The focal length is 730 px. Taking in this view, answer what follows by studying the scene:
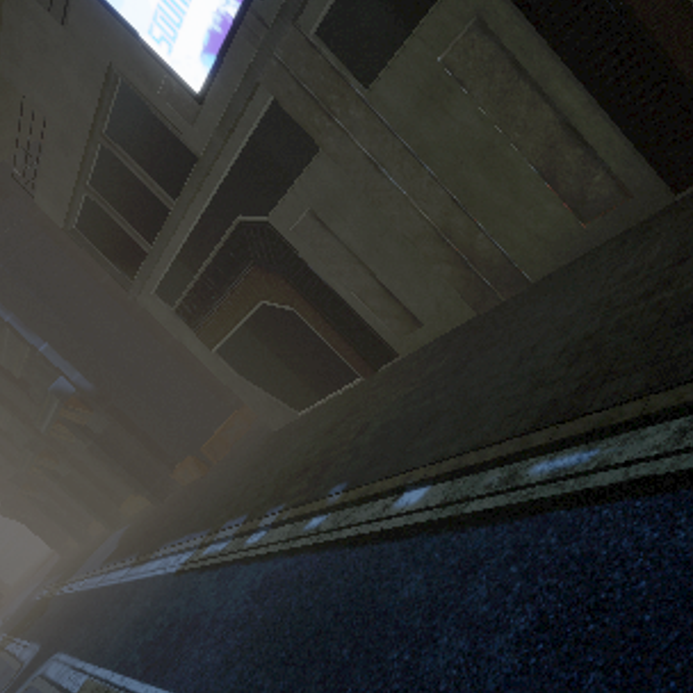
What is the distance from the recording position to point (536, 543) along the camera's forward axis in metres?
6.31

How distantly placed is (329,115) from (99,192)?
9725 mm

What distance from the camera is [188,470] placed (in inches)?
1189

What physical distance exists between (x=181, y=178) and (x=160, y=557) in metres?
11.5

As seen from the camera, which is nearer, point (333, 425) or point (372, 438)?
point (372, 438)

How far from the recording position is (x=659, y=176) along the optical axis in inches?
412

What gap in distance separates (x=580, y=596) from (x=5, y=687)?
91.5 feet

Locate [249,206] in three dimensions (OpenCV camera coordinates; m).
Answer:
(-2.15, -3.13, 16.71)

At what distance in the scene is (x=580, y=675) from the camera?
15.2 ft

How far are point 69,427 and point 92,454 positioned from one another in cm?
353

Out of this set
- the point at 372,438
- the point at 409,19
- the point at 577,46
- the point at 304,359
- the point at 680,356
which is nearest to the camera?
the point at 680,356

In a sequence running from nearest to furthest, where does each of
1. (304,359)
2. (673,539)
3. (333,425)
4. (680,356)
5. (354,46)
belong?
1. (673,539)
2. (680,356)
3. (354,46)
4. (333,425)
5. (304,359)

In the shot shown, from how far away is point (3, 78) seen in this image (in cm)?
1941

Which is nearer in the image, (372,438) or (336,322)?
(372,438)

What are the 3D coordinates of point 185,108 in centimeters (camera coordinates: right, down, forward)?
(-330, -490, 1550)

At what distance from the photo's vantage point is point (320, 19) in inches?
477

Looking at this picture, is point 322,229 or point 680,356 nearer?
point 680,356

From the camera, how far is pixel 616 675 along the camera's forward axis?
4.40m

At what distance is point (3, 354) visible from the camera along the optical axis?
34.7 meters

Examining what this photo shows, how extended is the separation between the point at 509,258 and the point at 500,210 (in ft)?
3.13

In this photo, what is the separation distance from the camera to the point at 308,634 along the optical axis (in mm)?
8671

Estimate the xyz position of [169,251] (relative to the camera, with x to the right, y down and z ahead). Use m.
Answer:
(-4.71, -2.50, 19.94)

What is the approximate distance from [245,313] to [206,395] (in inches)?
445
